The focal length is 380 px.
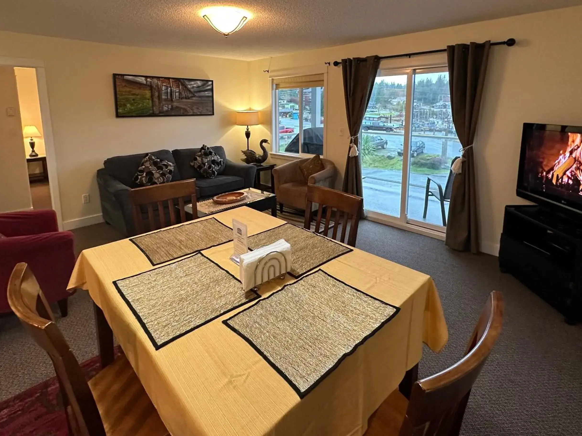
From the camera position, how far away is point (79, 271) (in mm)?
1719

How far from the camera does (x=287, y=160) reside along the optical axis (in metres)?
6.05

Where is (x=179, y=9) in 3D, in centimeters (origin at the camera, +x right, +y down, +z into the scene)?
(-90, -170, 308)

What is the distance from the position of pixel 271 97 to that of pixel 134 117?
2101 millimetres

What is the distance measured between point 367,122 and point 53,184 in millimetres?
3905

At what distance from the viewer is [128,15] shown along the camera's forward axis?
3.25m

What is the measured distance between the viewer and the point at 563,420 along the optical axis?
1.80m

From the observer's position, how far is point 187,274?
152 cm

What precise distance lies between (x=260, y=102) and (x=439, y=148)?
3.20 m

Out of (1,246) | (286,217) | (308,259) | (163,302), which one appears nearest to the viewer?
(163,302)

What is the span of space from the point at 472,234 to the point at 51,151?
4.77 metres

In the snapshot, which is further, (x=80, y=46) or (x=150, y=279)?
(x=80, y=46)

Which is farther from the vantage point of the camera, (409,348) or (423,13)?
(423,13)

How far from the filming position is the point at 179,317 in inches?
48.4

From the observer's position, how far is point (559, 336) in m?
2.44

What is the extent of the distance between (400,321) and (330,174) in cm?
378

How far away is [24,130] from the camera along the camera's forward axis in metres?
7.09

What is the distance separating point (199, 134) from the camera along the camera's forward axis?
5801 millimetres

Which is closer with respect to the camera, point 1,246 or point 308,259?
point 308,259

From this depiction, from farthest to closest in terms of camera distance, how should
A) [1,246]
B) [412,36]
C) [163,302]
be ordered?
[412,36]
[1,246]
[163,302]

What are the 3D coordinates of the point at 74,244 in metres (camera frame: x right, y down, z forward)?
(-1.83, 0.22, 3.23)

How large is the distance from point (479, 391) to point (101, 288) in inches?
76.6

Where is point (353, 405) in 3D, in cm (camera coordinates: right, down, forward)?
(18, 54, 107)
